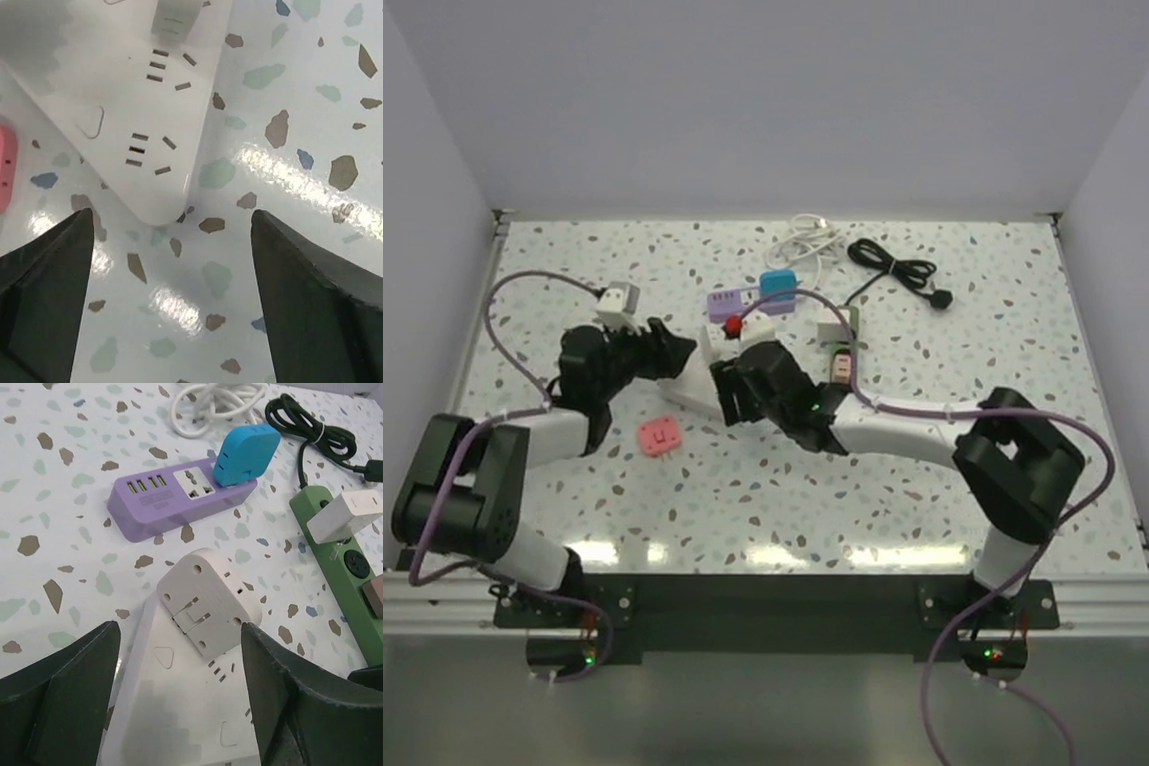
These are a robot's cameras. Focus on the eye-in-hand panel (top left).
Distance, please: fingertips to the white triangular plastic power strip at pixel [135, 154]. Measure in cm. 5.4 cm
